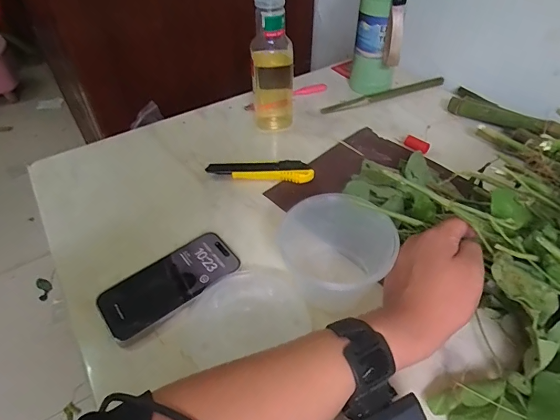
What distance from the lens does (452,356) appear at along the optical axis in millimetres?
365

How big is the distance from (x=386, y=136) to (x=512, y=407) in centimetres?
41.1

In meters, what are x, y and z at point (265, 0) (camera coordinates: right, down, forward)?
(-0.020, -0.277, 0.514)

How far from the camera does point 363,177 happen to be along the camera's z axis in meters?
0.54

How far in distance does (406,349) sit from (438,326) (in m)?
0.03

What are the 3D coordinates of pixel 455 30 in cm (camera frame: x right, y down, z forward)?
(33.2, -33.9, 73.2)

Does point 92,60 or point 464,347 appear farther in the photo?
point 92,60

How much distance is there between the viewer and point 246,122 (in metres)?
0.70

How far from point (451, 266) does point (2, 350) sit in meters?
1.55

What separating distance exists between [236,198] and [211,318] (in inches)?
7.39

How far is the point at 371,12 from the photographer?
2.039ft

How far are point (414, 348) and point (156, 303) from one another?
0.830 ft

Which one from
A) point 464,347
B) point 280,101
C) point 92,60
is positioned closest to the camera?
point 464,347

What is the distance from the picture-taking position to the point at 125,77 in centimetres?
82.0

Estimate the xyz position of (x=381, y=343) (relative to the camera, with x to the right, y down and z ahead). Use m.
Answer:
(0.075, 0.098, 0.286)

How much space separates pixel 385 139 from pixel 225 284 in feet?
1.17

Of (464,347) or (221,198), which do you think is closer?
(464,347)

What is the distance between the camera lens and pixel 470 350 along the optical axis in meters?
0.37

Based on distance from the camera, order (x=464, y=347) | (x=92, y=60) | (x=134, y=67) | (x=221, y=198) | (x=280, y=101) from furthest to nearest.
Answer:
(x=134, y=67) → (x=92, y=60) → (x=280, y=101) → (x=221, y=198) → (x=464, y=347)

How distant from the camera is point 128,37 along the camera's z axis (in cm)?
75.9

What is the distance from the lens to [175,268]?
0.43 meters

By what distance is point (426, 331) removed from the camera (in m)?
0.30

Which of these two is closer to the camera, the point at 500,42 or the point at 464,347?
the point at 464,347
